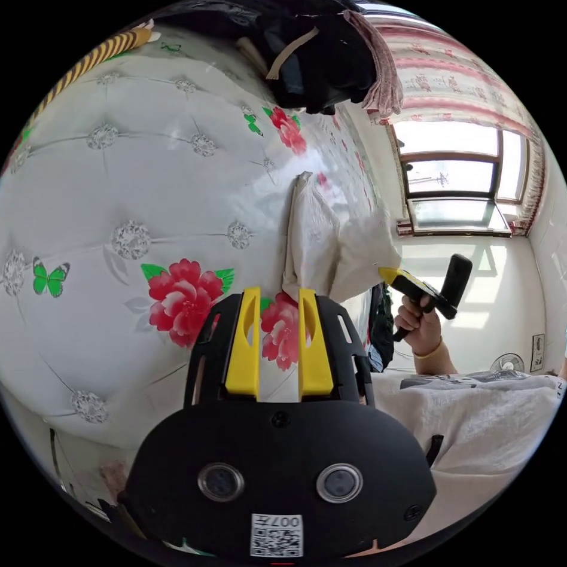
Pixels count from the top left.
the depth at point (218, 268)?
0.167 meters.
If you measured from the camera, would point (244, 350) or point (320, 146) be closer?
Point (244, 350).
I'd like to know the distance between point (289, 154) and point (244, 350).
0.360 meters.
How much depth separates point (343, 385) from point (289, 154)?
0.223 meters.
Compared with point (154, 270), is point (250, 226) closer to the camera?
No.
